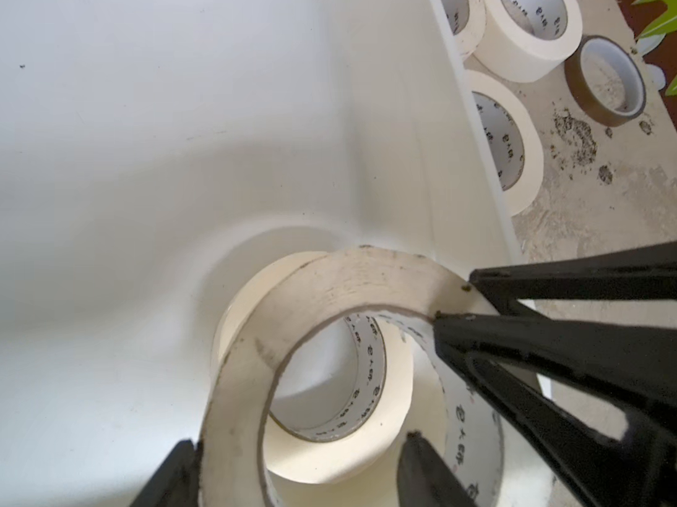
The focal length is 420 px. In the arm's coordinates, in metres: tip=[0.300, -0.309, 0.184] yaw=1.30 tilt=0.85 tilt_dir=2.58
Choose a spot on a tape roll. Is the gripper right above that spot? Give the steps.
Tape roll: pixel (528, 43)
Spot straight below the gripper: (273, 445)
Error right in the picture ~ 0.245 m
Error up in the picture ~ 0.282 m
Picture right, in the arm's axes = (cos(yaw), sin(yaw)) = (cos(1.30), sin(1.30)) = (0.267, 0.964)
Picture up, in the arm's axes = (-sin(yaw), cos(yaw)) = (-0.964, 0.267)
Move = error right * picture right + error up * picture up = 0.245 * (0.267, 0.964) + 0.282 * (-0.964, 0.267) = (-0.206, 0.311) m
Goal = tip + move = (0.300, -0.309) + (-0.206, 0.311) = (0.094, 0.002) m
Length of the move = sqrt((-0.206)**2 + 0.311**2) = 0.373 m
Lined up (within 0.02 m)? 0.373 >= 0.02, so no
